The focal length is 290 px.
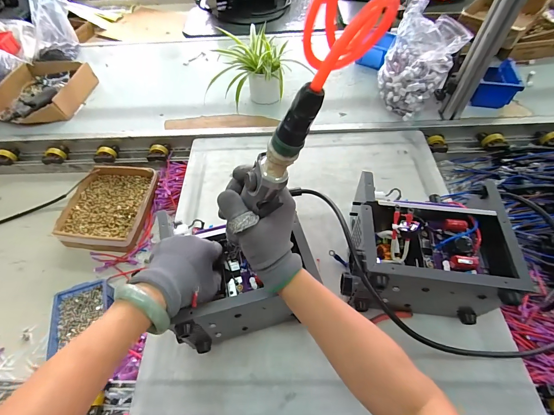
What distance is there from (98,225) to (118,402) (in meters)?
0.38

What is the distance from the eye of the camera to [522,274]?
39.0 cm

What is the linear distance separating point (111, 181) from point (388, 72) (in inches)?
30.34

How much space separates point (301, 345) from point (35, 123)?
0.93 m

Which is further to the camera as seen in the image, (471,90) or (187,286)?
(471,90)

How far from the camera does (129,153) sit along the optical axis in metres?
0.82

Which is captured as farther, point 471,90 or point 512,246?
point 471,90

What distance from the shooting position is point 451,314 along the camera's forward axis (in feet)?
1.62

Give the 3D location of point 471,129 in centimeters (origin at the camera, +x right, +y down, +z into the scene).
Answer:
(54.1, -22.0, 82.2)

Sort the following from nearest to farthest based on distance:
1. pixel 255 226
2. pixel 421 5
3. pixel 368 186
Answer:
pixel 255 226
pixel 368 186
pixel 421 5

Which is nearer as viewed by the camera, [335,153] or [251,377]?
[251,377]

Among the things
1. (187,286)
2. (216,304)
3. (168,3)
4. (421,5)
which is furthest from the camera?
(168,3)

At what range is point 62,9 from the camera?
0.96 metres

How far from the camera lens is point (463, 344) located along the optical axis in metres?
0.49

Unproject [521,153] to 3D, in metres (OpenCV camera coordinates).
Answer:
(0.590, -0.132, 0.719)

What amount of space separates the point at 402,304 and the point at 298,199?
0.29 metres

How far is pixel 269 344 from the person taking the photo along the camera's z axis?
1.628ft

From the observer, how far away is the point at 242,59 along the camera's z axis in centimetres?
73.5

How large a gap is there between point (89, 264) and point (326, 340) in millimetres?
591

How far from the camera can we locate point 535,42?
2.996 ft

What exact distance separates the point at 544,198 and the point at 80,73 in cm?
127.4

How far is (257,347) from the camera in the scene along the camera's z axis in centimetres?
49.5

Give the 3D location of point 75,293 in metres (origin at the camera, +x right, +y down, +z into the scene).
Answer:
(-0.408, 0.174, 0.595)
